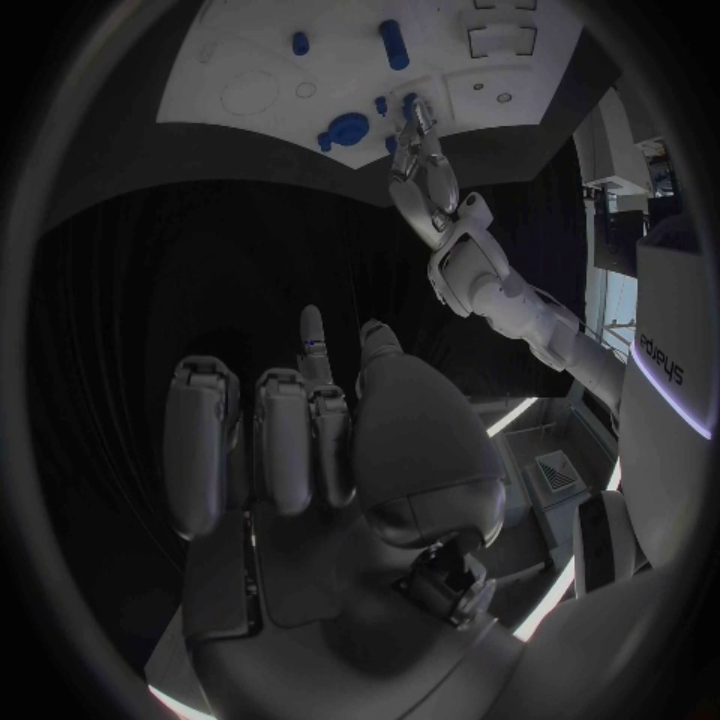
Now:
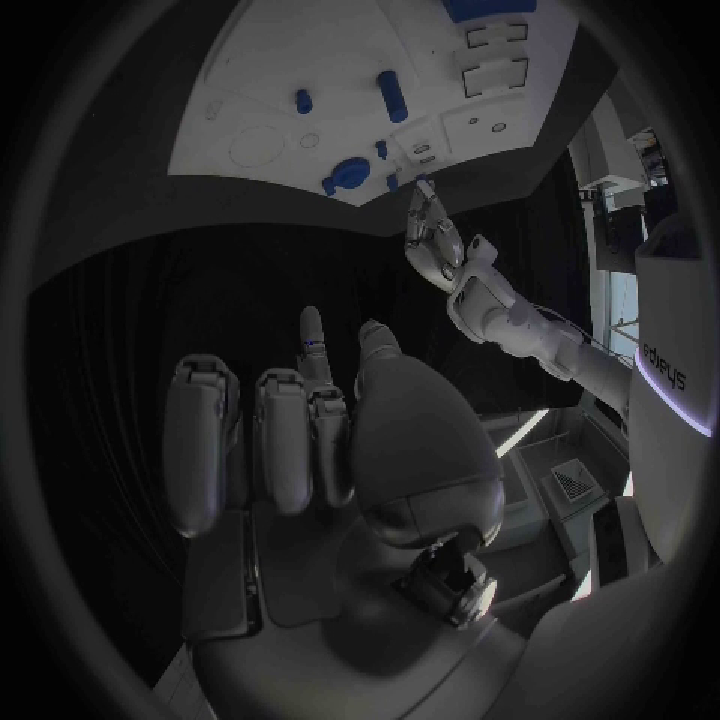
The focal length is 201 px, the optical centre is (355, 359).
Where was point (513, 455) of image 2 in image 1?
[499, 440]
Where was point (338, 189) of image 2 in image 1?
[334, 146]
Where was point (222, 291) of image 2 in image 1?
[212, 255]
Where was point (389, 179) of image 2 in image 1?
[388, 140]
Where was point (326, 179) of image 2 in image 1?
[321, 134]
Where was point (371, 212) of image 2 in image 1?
[368, 176]
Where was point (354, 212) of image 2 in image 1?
[350, 174]
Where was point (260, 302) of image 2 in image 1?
[250, 267]
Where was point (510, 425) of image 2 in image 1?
[499, 410]
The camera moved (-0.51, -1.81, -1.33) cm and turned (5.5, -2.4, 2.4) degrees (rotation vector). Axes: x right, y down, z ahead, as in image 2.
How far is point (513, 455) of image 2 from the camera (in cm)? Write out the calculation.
In image 1: (499, 440)
Lens distortion: too large to triangulate
Depth by eye ≈ 191.0 cm
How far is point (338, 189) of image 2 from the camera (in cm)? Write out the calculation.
In image 1: (334, 146)
Lens distortion: too large to triangulate
Depth by eye ≈ 31.8 cm
